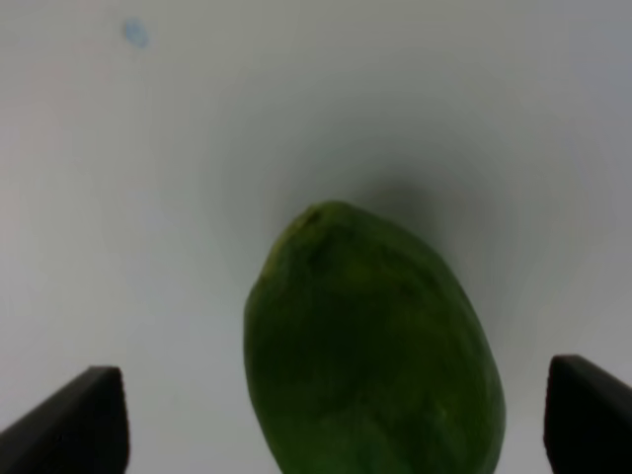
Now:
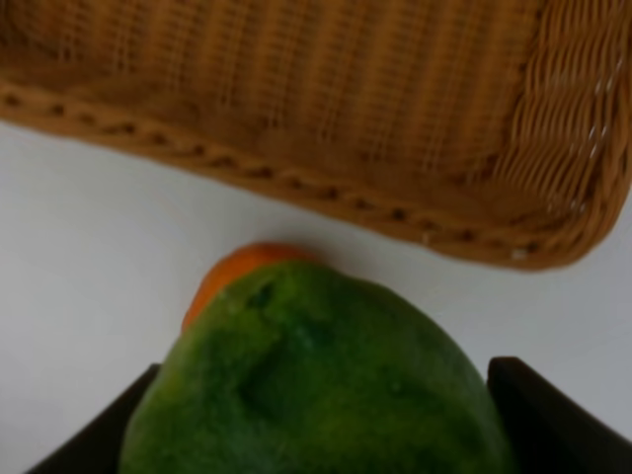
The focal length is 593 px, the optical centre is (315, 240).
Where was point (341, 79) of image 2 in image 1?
out of view
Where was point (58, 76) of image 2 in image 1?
out of view
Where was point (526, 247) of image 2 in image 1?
out of view
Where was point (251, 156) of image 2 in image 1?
out of view
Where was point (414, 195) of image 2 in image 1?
out of view
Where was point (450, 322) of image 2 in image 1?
out of view
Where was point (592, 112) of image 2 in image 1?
out of view
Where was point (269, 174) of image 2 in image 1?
out of view
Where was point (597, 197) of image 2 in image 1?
out of view
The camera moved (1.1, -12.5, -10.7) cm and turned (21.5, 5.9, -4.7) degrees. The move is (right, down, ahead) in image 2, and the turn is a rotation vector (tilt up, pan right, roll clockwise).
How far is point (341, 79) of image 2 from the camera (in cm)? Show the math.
Match in image 1: out of view, so can't triangulate
Estimated depth ≈ 27.1 cm
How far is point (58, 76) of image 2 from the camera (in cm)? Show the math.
Match in image 1: out of view, so can't triangulate
Estimated depth ≈ 23.8 cm
